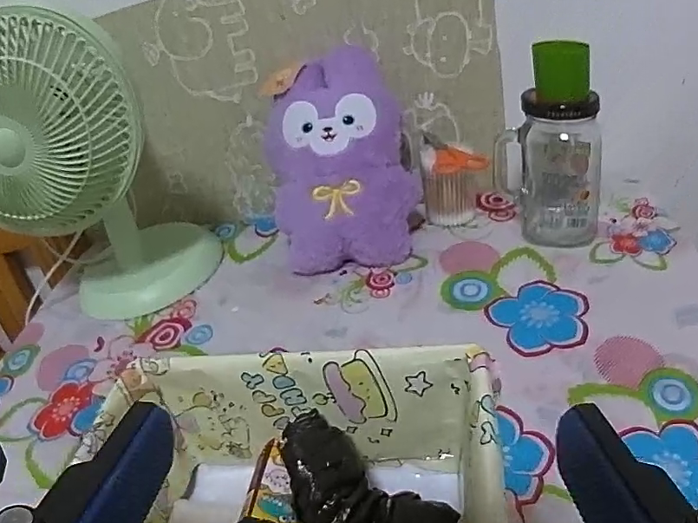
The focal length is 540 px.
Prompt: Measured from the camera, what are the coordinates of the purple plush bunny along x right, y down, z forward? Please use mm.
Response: (-18, -93, 479)

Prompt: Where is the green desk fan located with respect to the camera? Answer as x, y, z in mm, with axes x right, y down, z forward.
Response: (-254, -98, 356)

